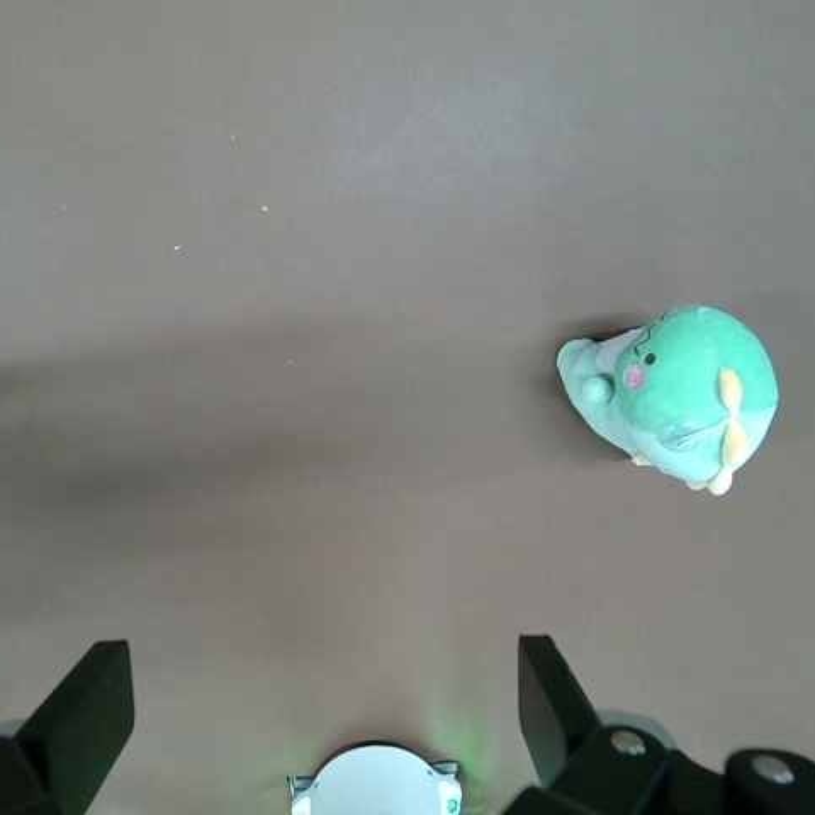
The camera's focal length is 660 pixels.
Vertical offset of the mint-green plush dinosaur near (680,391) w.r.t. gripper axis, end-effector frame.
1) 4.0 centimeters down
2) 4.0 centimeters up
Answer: 2
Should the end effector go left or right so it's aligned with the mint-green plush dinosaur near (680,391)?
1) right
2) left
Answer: 1
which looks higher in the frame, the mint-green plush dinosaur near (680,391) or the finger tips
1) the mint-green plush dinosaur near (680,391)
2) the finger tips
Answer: 1
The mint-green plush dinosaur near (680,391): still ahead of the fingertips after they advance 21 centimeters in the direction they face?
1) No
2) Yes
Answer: 2
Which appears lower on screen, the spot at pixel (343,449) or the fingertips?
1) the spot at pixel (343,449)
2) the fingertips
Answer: 2
